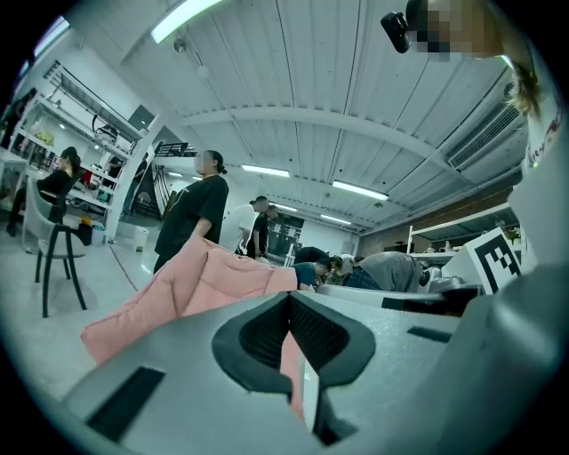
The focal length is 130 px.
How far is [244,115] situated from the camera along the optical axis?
5.880 feet

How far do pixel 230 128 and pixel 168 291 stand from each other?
121.07 inches

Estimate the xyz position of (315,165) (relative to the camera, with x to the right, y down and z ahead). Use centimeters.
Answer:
(70.9, -136.7, 292.0)

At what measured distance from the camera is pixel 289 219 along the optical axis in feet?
17.64

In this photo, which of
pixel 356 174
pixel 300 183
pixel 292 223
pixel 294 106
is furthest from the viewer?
pixel 292 223

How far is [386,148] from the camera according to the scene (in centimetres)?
170.5

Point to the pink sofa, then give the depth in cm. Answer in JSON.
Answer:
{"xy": [192, 287], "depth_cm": 54.4}

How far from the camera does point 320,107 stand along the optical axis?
4.921 feet

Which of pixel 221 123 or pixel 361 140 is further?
pixel 221 123

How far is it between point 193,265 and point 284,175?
2.74 m

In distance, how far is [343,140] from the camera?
1947mm

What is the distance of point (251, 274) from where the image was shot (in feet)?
2.23

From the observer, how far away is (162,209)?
13.738 feet

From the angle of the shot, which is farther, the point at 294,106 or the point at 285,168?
the point at 285,168

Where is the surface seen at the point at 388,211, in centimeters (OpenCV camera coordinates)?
(329.4, -42.9, 360.5)

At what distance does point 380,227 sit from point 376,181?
2593 mm

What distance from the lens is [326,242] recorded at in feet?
17.24

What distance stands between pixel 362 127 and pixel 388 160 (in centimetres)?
94.9
